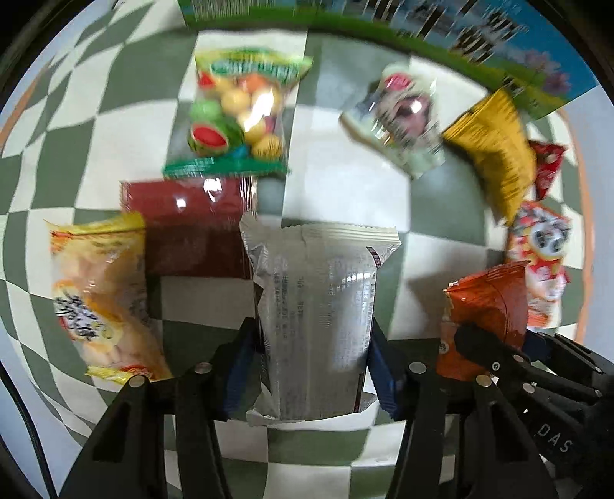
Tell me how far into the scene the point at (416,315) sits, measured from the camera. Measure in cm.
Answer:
Estimated at 14.6 centimetres.
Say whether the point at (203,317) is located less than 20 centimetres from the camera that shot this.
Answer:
yes
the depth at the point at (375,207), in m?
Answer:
Estimated at 0.133 metres.
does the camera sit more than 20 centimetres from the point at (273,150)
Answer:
no
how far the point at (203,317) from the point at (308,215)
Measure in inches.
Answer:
About 3.5 inches.
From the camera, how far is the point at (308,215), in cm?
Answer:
13.0 centimetres, roughly.
